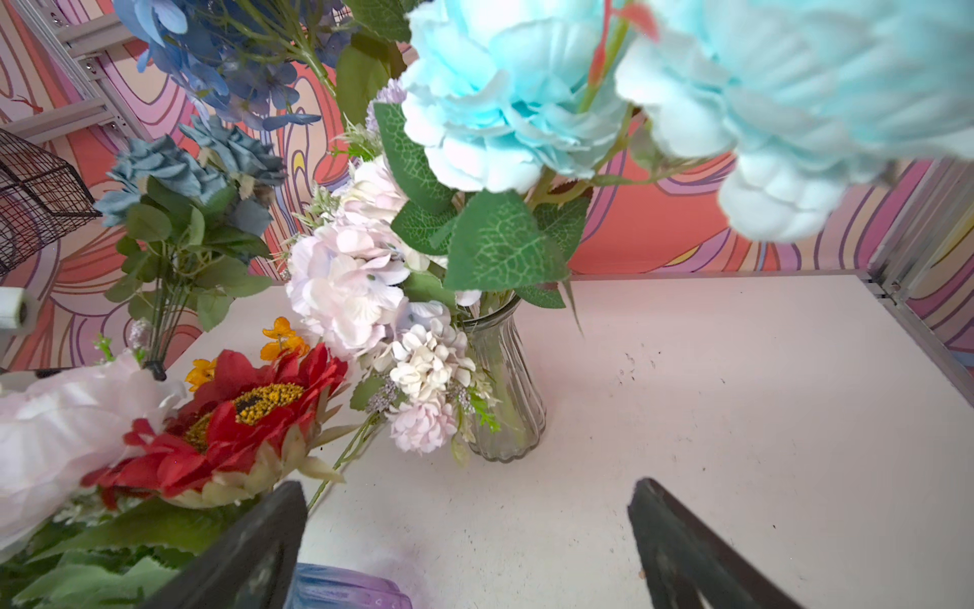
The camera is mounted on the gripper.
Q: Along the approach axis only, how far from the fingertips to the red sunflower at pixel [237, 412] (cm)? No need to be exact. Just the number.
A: 5
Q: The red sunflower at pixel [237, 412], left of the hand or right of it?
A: left
